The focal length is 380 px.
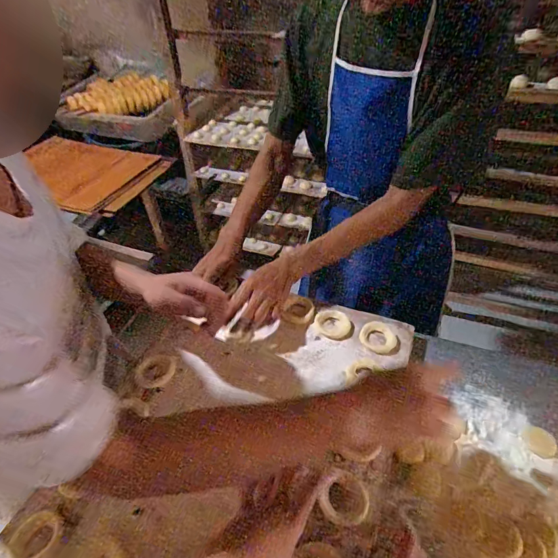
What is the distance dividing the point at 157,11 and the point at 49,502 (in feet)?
5.073

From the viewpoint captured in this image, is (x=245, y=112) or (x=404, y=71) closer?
(x=404, y=71)

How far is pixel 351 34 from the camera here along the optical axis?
684 mm

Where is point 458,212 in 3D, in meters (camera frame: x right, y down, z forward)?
(0.388, -0.143, 0.815)

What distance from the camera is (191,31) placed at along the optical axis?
152.2cm

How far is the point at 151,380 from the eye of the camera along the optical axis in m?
0.610

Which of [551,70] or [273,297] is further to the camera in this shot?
[551,70]

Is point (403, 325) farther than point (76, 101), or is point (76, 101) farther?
point (76, 101)

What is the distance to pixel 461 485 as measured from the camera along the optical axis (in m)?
0.508

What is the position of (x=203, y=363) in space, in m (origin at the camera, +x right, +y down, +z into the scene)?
(-0.126, 0.141, 0.627)

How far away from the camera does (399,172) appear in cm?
82.3

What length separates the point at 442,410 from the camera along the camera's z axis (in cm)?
59.7

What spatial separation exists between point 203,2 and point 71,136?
0.869 metres

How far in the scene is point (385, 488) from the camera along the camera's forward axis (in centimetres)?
49.5

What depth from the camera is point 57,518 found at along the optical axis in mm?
466

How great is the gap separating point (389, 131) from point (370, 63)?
13.7 centimetres

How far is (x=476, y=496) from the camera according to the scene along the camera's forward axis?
0.497 m

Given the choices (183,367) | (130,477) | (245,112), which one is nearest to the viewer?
(130,477)

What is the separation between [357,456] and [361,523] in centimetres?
8.1

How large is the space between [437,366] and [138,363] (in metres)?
0.513

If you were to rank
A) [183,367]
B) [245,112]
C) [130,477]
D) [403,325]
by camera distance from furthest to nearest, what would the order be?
[245,112] → [403,325] → [183,367] → [130,477]

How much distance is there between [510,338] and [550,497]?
21.73 inches

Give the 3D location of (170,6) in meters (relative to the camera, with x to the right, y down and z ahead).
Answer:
(-0.406, -1.017, 1.402)
